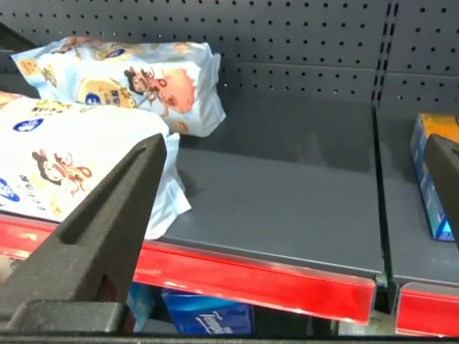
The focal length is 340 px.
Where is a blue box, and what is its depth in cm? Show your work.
Pixel: (204, 316)
Opposite edges: (168, 310), (252, 324)
Size in pixels = √((252 - 168)² + (324 - 310)²) = 85 px
Real size ≈ 15.1 cm
Distance = focal length × real size / size in pixels = 340 × 15.1 / 85 = 60.4 cm
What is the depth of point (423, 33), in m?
0.45
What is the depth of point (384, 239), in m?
0.33
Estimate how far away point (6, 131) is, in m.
0.28
